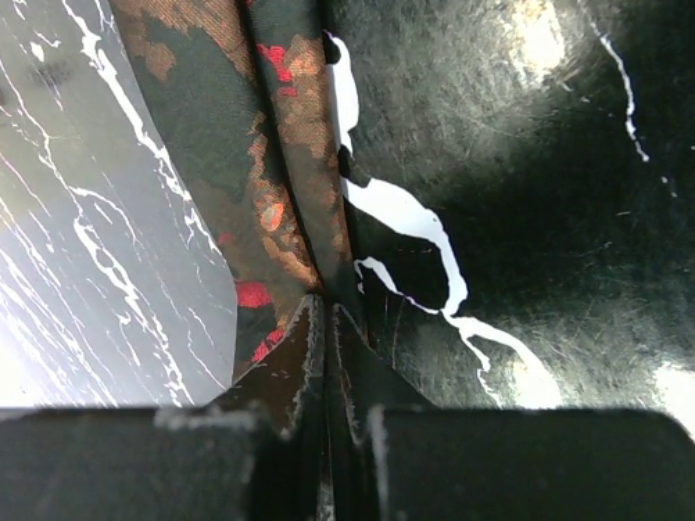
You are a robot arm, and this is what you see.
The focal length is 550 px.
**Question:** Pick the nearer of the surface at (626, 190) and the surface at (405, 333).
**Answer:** The surface at (626, 190).

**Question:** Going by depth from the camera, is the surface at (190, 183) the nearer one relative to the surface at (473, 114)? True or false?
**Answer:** False.

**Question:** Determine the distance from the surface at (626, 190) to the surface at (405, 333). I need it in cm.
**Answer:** 6.8 centimeters.

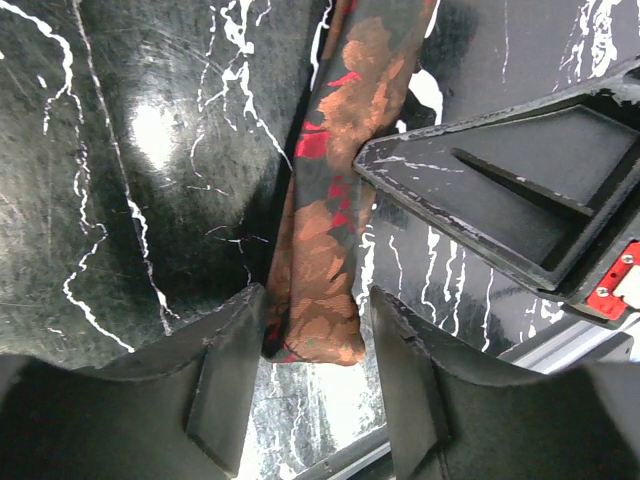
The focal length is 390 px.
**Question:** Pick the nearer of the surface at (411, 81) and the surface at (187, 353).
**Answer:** The surface at (187, 353).

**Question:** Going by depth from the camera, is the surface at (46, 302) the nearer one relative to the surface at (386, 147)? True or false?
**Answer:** True.

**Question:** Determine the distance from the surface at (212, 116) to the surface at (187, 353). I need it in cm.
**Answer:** 7.8 centimeters.

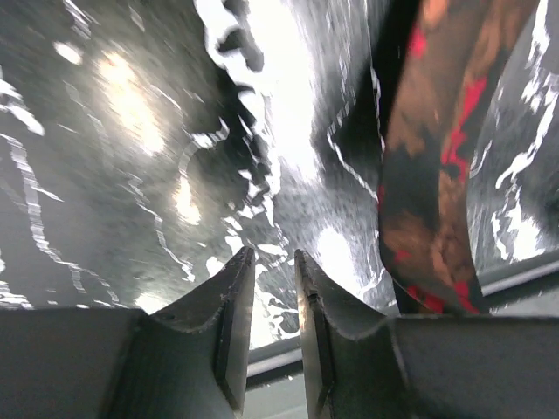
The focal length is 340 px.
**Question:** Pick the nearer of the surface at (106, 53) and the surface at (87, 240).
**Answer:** The surface at (106, 53).

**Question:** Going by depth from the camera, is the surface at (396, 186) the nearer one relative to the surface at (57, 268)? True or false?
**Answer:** True.

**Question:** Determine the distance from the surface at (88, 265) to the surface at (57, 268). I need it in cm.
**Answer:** 1.5 centimeters.

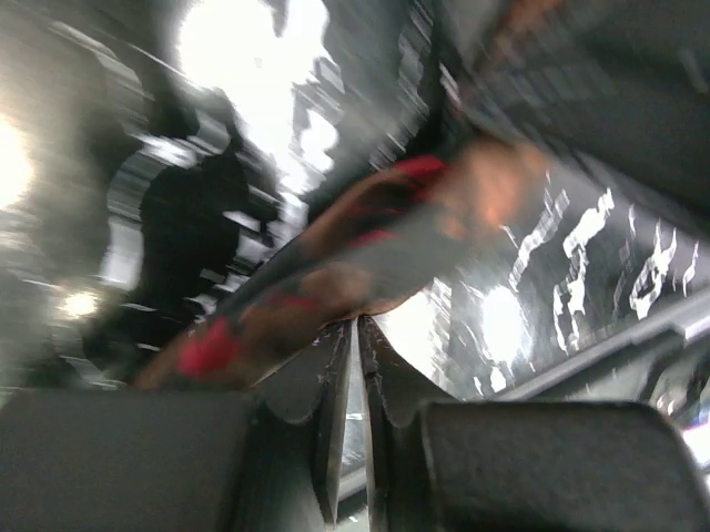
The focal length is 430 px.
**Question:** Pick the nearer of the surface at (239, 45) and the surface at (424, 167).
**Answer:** The surface at (239, 45).

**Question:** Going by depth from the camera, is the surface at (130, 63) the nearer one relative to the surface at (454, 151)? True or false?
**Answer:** True.

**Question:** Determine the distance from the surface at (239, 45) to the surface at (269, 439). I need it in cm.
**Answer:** 8.9 centimeters.

